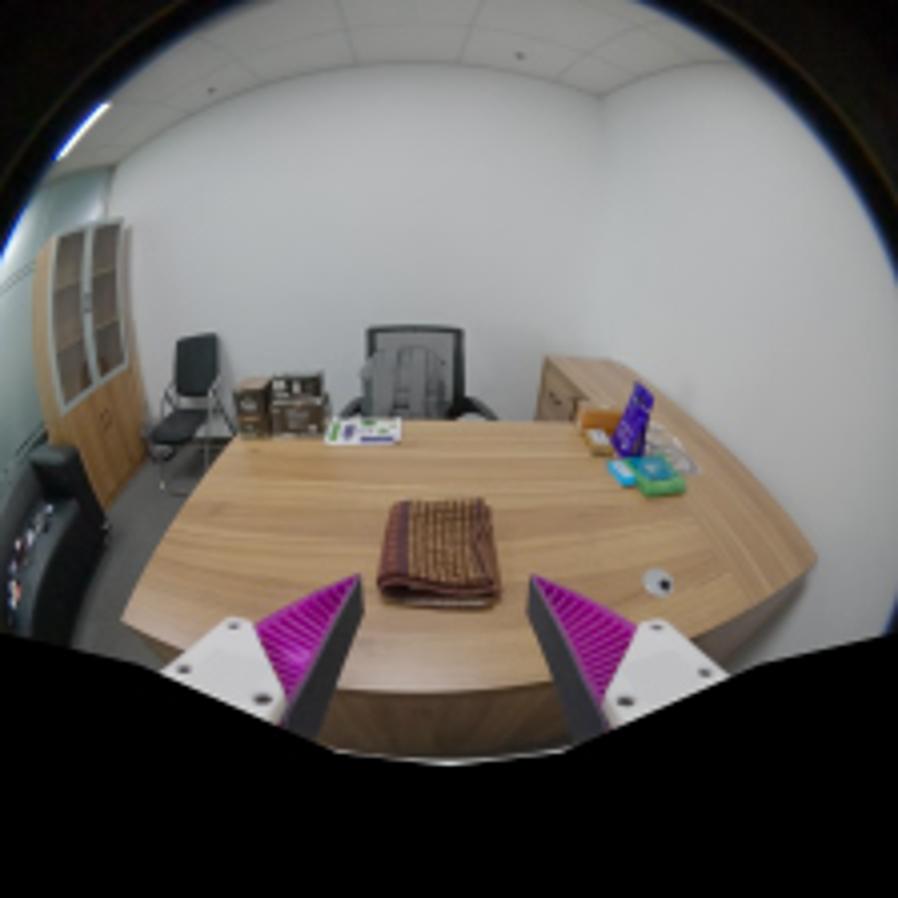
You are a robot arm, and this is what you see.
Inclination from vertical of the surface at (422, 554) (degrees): 79
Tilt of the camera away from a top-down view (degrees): 59
